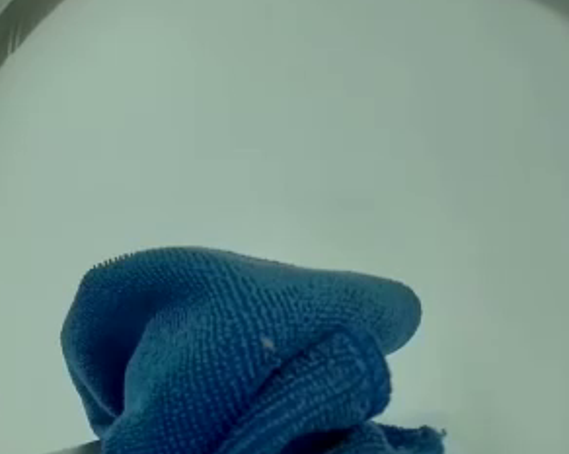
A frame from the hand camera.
Distance of pixel 189,65 from the lens? Answer: 81.4 centimetres, roughly.
How far back from the lens is pixel 45,141? Answer: It's roughly 90.4 centimetres from the lens.
Tell me how far into the scene pixel 121,178 sits, measured from the camera. Answer: That's 80.1 centimetres.
i need the depth for pixel 6,154 Answer: 96.2 centimetres or so.
Roughly how far is pixel 121,178 from pixel 189,65 in the actual scene? Answer: Roughly 39.6 centimetres in a straight line.
Is pixel 349,217 more than 100 centimetres from where the picture was taken? Answer: no
